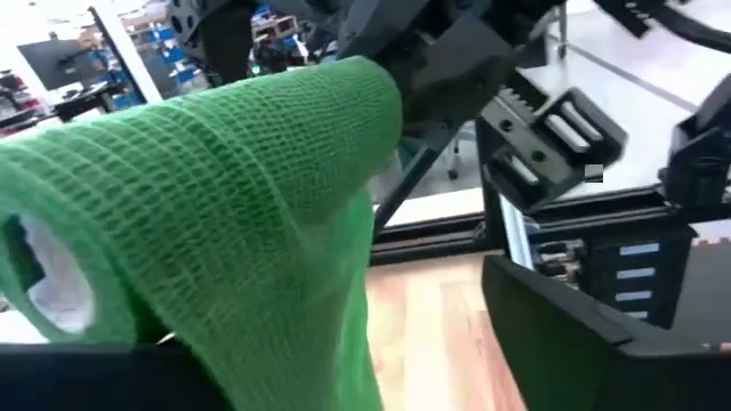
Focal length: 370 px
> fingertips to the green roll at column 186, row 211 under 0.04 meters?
No.
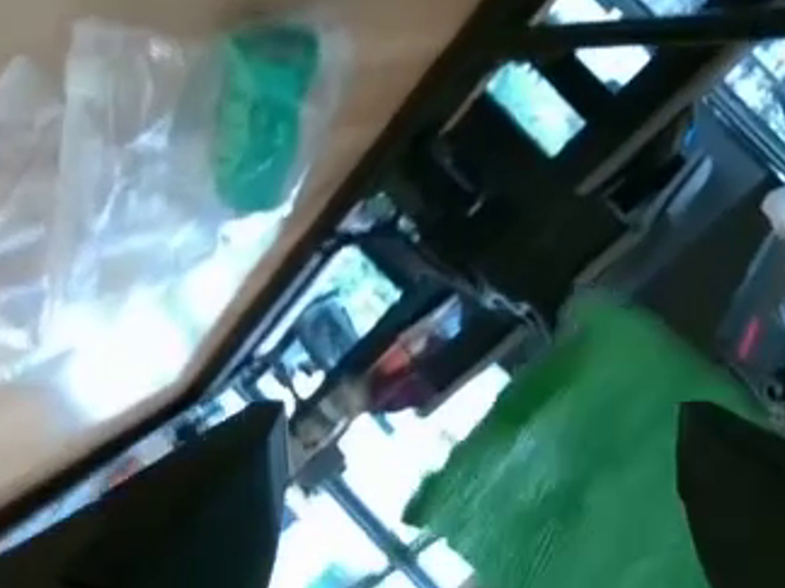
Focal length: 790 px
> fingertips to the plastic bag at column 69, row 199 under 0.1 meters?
No.
